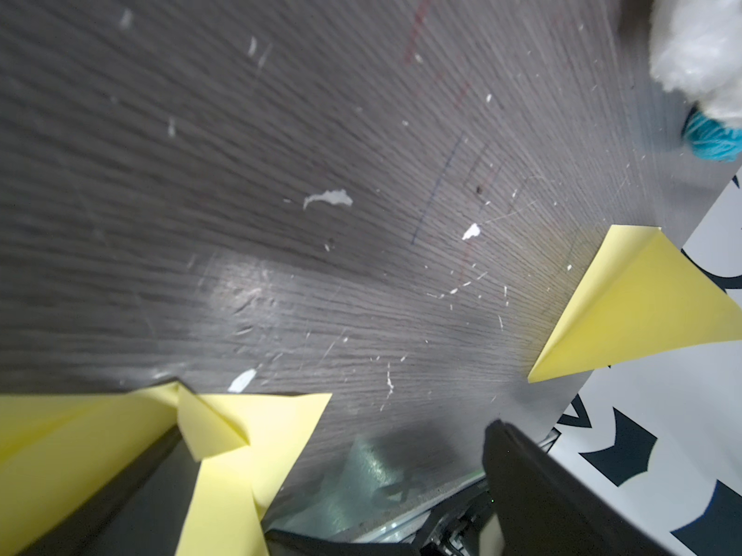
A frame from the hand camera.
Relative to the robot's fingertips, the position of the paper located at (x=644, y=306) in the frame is higher.
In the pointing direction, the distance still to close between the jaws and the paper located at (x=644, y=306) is 15.7 cm.
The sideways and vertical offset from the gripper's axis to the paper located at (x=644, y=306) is 26.2 cm right and 5.5 cm down.
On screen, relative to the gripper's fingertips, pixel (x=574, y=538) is lower.
